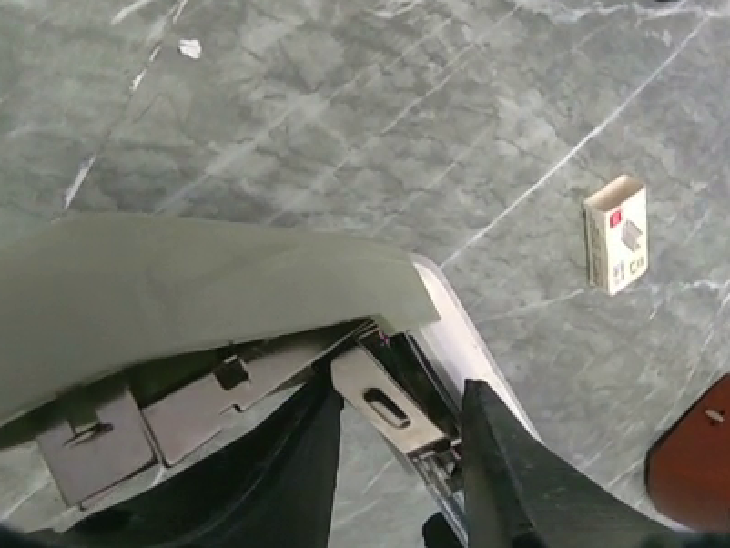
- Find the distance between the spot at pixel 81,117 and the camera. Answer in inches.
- 8 in
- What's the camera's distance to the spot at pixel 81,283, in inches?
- 4 in
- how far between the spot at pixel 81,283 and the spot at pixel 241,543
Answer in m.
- 0.05 m
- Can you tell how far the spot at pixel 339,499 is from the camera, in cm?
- 35 cm
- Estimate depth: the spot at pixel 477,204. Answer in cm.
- 31 cm
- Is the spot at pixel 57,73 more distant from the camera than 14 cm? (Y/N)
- Y
